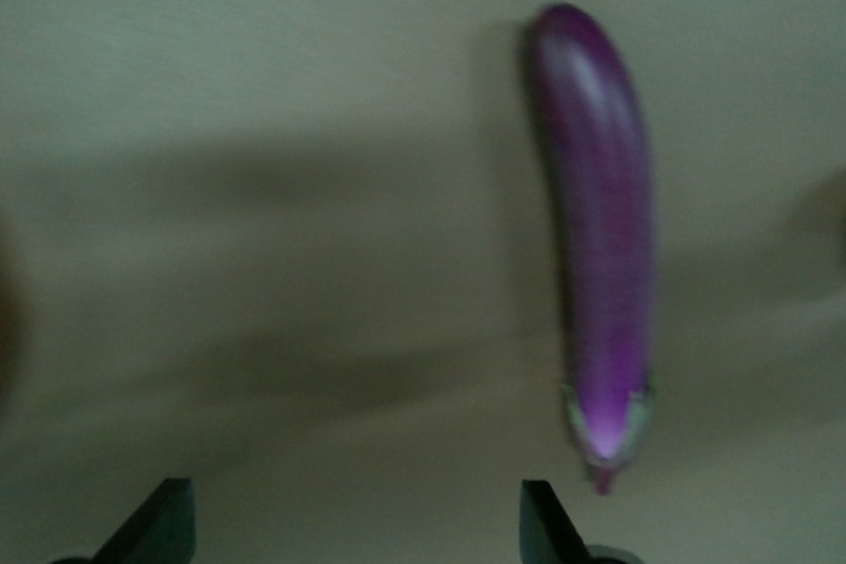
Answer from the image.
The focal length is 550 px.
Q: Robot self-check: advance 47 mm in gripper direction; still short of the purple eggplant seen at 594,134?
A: yep
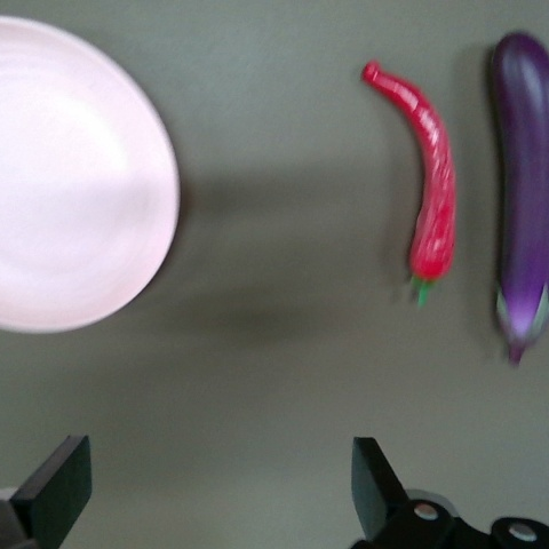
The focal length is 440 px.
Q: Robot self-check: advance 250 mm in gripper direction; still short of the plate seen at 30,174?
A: nope
